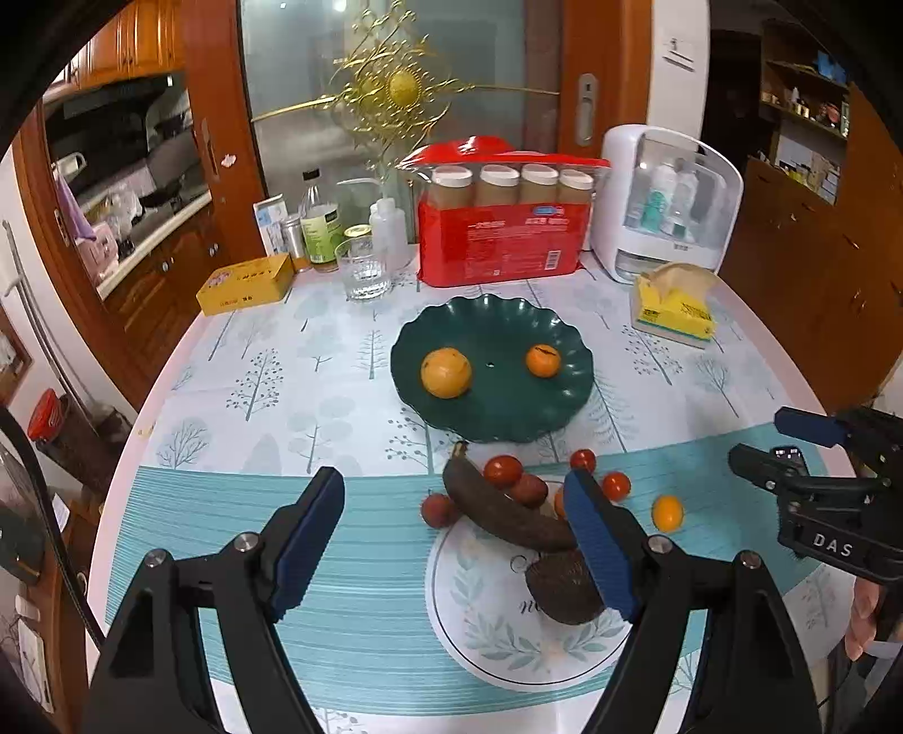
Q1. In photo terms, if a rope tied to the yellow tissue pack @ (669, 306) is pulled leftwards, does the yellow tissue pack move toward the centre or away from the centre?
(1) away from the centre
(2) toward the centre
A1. 2

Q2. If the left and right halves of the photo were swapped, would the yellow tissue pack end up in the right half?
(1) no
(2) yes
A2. 1

